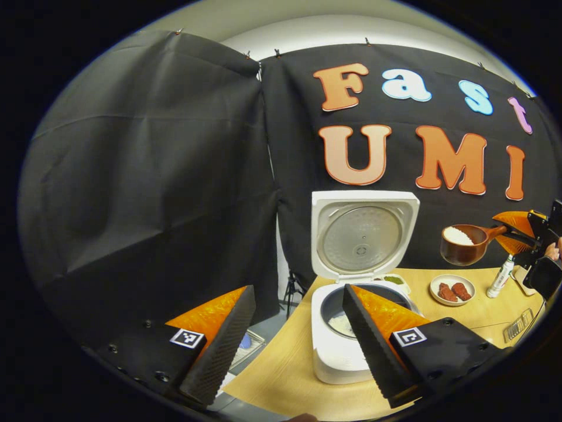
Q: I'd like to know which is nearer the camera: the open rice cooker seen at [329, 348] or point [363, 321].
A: Point [363, 321]
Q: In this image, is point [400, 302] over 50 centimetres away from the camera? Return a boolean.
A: False
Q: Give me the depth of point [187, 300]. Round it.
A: 55 centimetres
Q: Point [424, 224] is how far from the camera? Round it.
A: 63 centimetres
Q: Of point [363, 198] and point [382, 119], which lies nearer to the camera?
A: Point [363, 198]
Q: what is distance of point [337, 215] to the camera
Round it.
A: 37 centimetres
